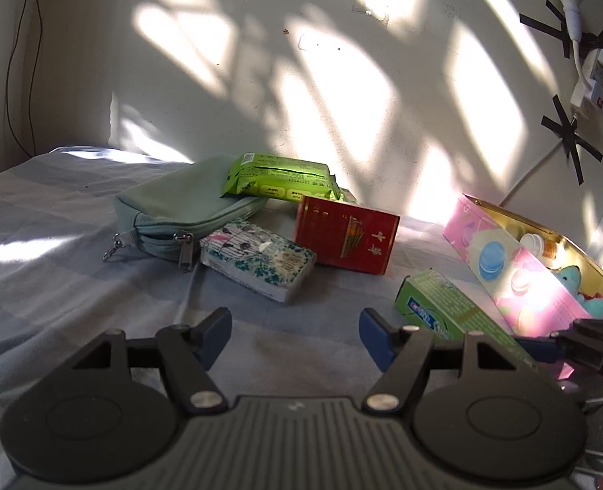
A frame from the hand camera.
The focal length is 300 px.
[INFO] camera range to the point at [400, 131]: 412 millimetres.
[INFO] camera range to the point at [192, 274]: 210 millimetres.
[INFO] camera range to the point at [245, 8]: 323 millimetres.
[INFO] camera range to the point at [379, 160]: 437 millimetres.
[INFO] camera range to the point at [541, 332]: 200 millimetres.
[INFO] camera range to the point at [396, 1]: 308 millimetres.
